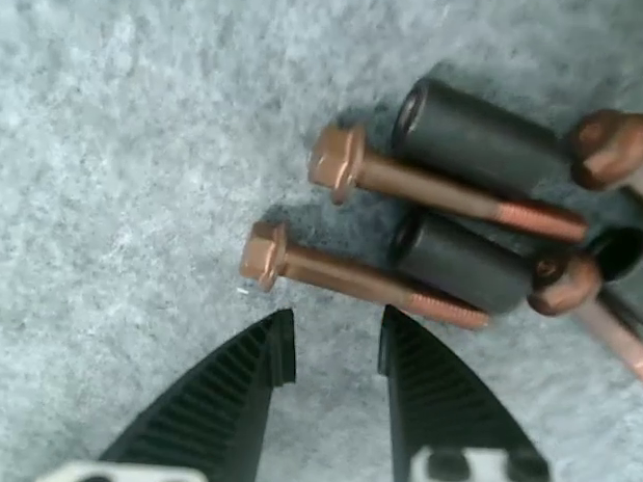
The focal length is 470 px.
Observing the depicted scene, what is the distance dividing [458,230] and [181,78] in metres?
0.08

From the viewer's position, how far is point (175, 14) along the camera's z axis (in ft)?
0.36

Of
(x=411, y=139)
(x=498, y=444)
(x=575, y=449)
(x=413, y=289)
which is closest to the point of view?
(x=498, y=444)

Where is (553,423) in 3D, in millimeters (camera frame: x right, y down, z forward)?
(82, 65, 166)

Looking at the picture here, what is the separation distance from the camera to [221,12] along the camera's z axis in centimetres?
11.0

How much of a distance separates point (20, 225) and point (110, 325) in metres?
0.04

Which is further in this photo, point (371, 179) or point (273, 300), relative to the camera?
point (273, 300)

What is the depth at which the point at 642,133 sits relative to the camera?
10.4 centimetres

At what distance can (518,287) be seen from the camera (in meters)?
0.12

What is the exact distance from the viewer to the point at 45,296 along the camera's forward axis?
14.8cm

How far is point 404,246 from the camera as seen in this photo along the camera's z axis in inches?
4.78

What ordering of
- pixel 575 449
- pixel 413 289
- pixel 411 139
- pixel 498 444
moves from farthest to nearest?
pixel 575 449 > pixel 413 289 > pixel 411 139 > pixel 498 444

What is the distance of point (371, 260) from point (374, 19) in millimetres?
64

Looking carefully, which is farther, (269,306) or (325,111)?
(269,306)

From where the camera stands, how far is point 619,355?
0.457 feet

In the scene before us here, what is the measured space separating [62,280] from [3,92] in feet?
0.18

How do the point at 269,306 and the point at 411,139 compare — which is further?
the point at 269,306

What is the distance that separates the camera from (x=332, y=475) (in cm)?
18.3

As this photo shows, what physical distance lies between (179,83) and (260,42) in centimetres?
2.3

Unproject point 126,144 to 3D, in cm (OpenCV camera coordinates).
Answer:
(-5.2, -2.5, 12.5)

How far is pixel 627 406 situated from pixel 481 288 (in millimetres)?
87

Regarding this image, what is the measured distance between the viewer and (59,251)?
0.460 ft

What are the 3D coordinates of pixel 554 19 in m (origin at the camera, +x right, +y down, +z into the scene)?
(0.054, -0.051, 0.108)
